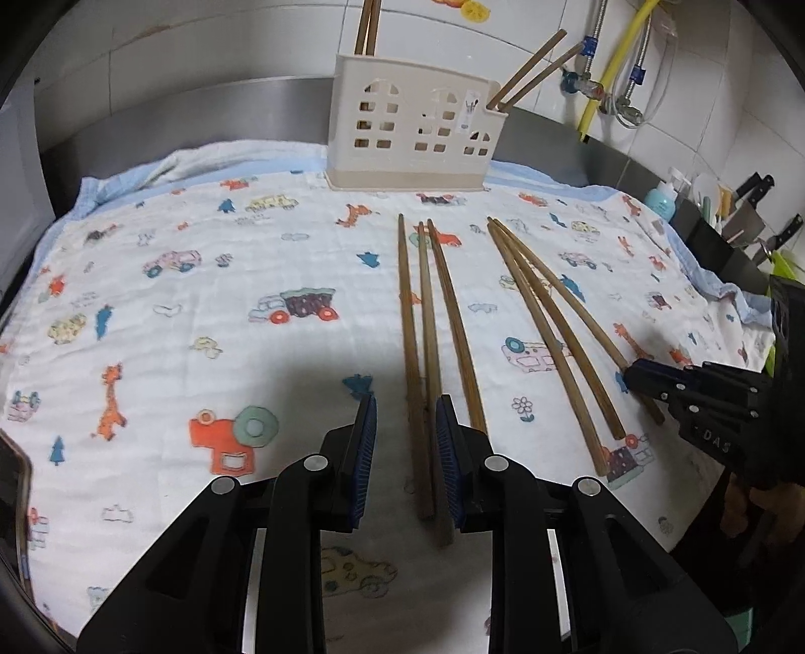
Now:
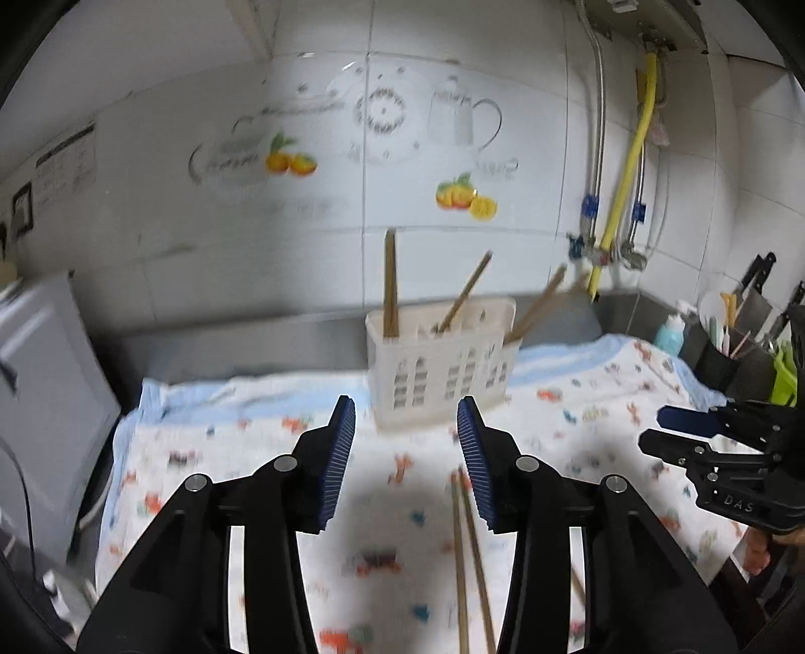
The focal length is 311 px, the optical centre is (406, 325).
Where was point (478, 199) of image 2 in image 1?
[471, 3]
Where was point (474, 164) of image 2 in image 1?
out of view
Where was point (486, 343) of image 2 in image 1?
[468, 95]
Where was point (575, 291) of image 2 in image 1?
[565, 127]
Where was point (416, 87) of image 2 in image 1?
out of view
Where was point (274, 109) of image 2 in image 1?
out of view
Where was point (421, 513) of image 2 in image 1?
[375, 256]
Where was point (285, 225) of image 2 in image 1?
out of view
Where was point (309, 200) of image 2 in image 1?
out of view
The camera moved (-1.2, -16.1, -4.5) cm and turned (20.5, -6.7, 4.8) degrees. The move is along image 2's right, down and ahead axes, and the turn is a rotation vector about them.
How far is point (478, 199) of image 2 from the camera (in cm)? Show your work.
Match in image 1: (471, 3)
Lens distortion: too large to triangulate
Depth: about 42.1 cm
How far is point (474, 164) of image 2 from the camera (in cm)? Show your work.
Match in image 1: out of view, so can't triangulate
Depth: about 39.2 cm
